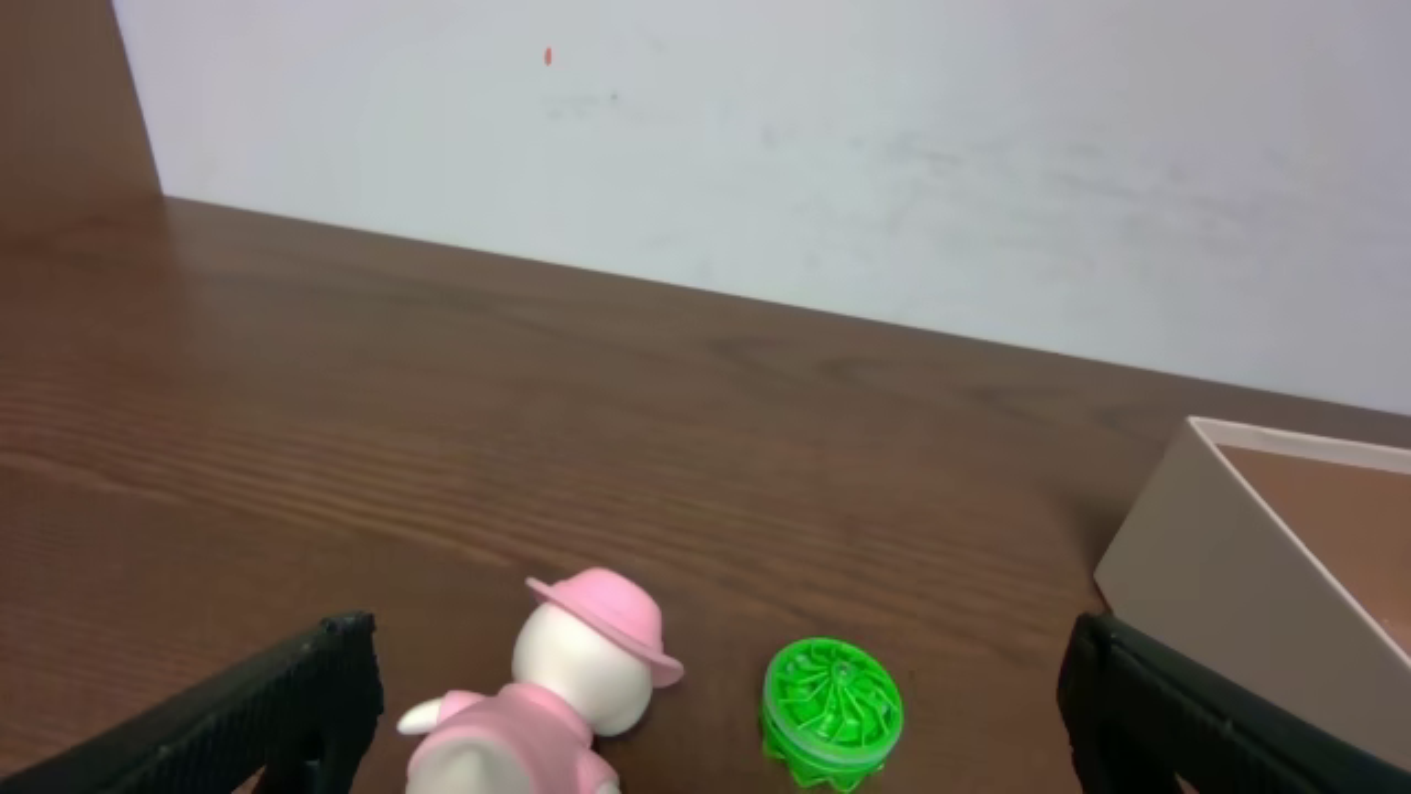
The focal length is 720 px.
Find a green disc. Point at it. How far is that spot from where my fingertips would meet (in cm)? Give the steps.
Where the fingertips would meet: pixel (704, 652), depth ≈ 9.5 cm
Green disc: pixel (832, 706), depth ≈ 25.4 cm
Ahead = object depth - fingertip depth = 25.4 - 9.5 = 15.9 cm
Right of the fingertips ≈ 4.4 cm
Down from the fingertips ≈ 7.6 cm
Distance = √(ahead² + right² + down²) = √(15.9² + 4.4² + 7.6²) = 18.2 cm
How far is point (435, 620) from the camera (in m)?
0.29
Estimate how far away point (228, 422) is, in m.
0.38
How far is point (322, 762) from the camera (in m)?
0.09
